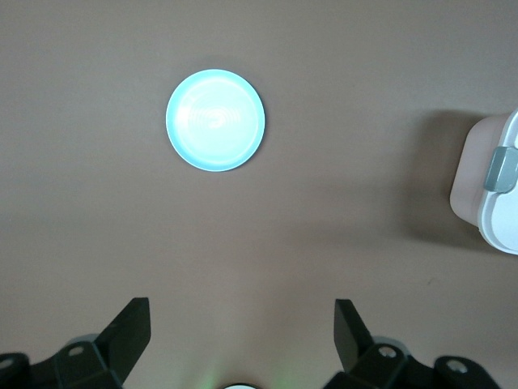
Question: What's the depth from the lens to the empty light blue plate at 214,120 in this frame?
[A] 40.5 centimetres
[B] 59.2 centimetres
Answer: [B]

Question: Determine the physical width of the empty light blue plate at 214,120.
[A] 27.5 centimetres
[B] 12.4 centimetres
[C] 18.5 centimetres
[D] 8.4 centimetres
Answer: [C]

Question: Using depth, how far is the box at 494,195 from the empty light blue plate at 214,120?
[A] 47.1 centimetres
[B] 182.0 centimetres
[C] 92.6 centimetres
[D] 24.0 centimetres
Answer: [A]

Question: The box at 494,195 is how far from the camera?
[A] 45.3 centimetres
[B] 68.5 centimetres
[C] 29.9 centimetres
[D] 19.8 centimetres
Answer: [A]

